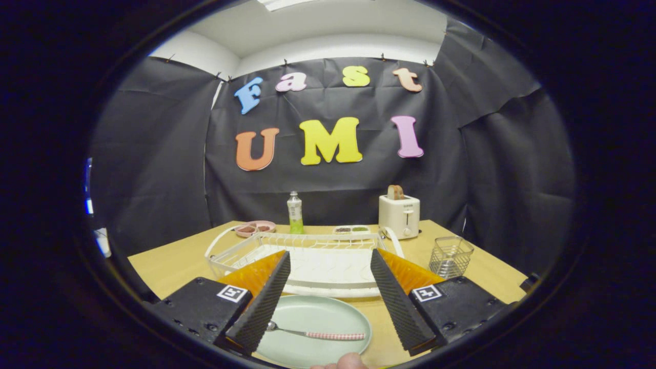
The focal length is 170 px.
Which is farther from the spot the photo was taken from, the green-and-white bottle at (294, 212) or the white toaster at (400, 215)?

green-and-white bottle

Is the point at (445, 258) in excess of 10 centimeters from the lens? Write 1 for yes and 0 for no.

1

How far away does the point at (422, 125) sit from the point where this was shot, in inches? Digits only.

32.9

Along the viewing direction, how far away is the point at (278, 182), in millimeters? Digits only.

898

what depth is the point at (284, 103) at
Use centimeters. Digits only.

88.8

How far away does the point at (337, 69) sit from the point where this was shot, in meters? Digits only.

0.865

